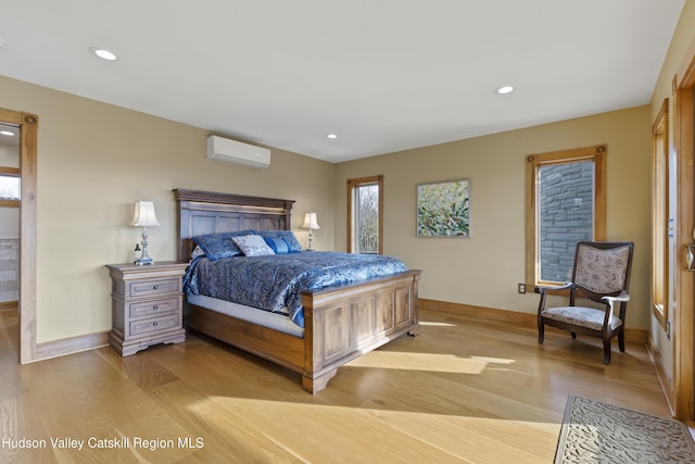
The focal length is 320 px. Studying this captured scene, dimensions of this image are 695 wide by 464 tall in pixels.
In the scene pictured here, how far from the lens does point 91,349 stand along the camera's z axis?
3154 mm

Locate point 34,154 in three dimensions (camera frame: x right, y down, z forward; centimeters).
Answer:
(-283, -70, 289)

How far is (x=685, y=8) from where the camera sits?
189 centimetres

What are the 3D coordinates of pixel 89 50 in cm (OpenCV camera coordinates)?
(-191, -135, 238)

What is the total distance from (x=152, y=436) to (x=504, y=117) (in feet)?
14.1

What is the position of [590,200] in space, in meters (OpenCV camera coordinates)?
(2.79, -0.36, 3.69)

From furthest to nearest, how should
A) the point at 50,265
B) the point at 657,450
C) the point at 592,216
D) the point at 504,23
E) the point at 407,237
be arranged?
the point at 407,237 > the point at 592,216 > the point at 50,265 > the point at 504,23 > the point at 657,450

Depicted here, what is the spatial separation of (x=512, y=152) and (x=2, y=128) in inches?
228

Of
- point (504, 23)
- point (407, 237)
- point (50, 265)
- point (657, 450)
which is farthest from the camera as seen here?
point (407, 237)

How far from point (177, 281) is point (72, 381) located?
3.79 feet

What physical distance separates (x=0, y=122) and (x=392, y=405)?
396cm

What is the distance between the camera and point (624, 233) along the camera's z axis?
11.3ft

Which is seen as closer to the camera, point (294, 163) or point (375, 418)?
point (375, 418)

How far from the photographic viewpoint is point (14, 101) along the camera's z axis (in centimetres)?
283

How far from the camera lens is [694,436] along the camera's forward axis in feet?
5.94

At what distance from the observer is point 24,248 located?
283 cm

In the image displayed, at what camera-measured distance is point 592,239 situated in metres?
3.66

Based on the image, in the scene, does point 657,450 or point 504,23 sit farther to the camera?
point 504,23

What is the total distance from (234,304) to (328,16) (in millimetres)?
2504

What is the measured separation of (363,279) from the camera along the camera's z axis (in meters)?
2.96

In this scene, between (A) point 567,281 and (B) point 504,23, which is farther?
(A) point 567,281

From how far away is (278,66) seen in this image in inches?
103

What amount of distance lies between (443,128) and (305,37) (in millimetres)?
2463
